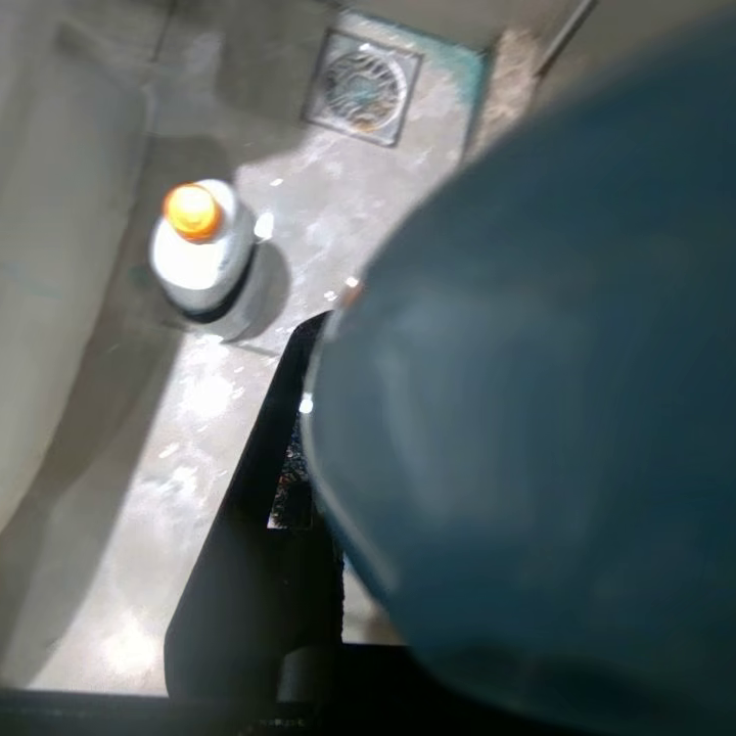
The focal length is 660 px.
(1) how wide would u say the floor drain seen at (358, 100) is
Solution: Best guess: 9.9 centimeters.
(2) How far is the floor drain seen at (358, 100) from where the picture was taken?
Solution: It's 65.3 centimeters away.
